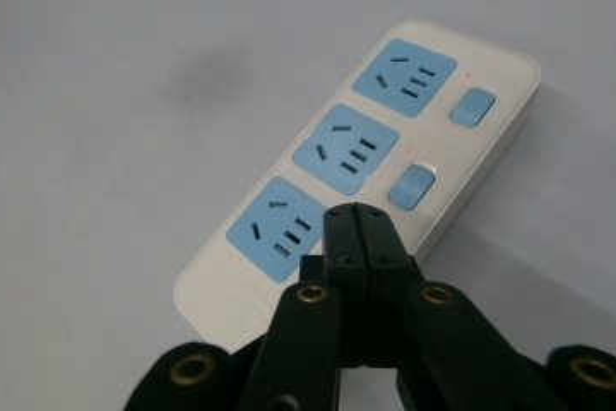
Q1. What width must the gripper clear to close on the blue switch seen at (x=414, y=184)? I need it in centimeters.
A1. 1.1 cm

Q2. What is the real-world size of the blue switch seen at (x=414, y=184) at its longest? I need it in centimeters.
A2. 1.8 cm

